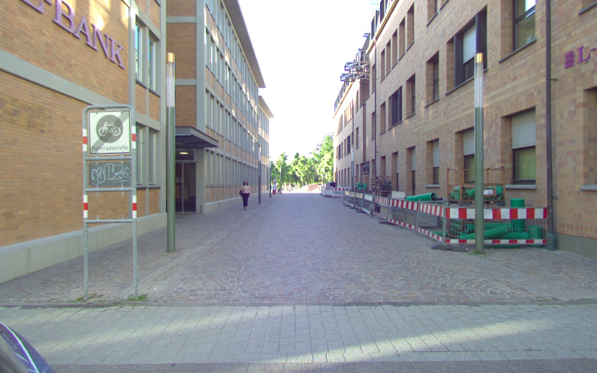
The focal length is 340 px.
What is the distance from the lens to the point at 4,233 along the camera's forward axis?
5.64 meters

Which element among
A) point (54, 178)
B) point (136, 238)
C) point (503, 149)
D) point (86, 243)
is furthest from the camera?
point (503, 149)

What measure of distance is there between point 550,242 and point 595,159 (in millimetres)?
2038

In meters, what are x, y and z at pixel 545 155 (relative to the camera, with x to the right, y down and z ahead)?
(6.16, -0.77, 8.55)

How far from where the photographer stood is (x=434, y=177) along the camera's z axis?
1631 centimetres

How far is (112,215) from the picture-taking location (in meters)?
9.00

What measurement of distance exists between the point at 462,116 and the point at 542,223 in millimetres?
5336

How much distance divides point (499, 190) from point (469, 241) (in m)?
1.91

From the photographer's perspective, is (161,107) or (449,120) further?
(449,120)

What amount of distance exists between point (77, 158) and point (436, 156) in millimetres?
14194

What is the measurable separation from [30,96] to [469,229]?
10.0 metres

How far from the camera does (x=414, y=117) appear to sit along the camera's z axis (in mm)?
17920

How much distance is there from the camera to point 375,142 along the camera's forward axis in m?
26.1

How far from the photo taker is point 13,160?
582 centimetres

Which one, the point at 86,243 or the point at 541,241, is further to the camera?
the point at 541,241

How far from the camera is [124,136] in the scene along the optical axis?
4.56 metres

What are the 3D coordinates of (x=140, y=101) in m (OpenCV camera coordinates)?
(-5.01, -2.61, 10.62)

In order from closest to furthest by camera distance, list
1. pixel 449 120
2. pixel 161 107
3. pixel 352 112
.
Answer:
pixel 161 107
pixel 449 120
pixel 352 112

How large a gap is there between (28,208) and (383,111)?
23036mm

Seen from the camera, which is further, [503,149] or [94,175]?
[503,149]

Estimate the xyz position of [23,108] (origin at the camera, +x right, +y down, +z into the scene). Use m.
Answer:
(-4.96, -1.37, 6.02)

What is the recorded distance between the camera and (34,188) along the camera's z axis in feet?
20.6

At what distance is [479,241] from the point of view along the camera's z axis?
7772 millimetres
